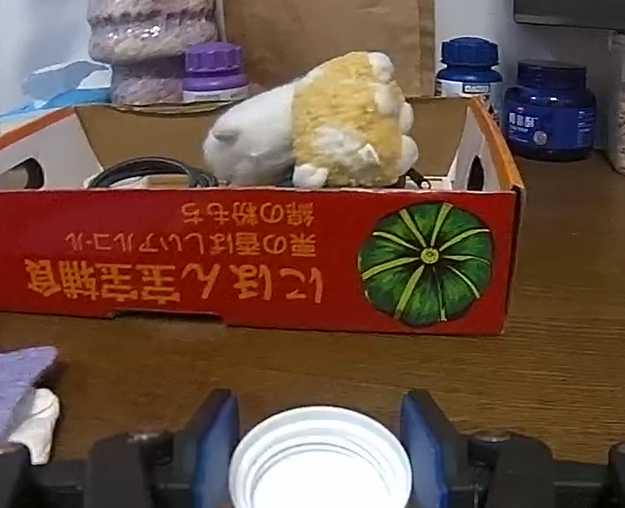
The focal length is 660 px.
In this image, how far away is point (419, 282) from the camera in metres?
0.287

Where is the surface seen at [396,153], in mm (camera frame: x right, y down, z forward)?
(40, -48, 309)

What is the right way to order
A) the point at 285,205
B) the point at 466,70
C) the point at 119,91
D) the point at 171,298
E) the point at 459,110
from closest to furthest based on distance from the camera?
1. the point at 285,205
2. the point at 171,298
3. the point at 459,110
4. the point at 466,70
5. the point at 119,91

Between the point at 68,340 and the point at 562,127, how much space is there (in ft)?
1.465

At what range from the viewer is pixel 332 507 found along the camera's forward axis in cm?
11.5

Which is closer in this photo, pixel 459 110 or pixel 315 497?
pixel 315 497

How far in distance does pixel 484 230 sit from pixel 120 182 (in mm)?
280

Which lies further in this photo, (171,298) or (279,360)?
(171,298)

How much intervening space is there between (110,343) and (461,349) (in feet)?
0.540

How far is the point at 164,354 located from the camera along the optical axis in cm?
29.3

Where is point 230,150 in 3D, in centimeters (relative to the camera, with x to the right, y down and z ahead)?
(-4.6, -5.9, 36.6)

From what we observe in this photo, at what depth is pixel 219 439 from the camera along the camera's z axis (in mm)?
114

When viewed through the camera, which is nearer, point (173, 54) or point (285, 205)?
point (285, 205)

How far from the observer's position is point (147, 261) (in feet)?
0.996

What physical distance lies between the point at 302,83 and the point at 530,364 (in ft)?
0.626

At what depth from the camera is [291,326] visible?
1.009 ft

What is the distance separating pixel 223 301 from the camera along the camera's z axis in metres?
0.307

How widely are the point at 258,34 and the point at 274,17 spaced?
0.084ft

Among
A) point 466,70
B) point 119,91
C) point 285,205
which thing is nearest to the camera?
point 285,205

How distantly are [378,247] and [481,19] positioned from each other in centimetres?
42.4

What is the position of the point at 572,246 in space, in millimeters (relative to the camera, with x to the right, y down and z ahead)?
(164, -5, 390)

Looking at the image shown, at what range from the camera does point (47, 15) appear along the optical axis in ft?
2.479

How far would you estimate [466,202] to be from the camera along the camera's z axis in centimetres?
26.8
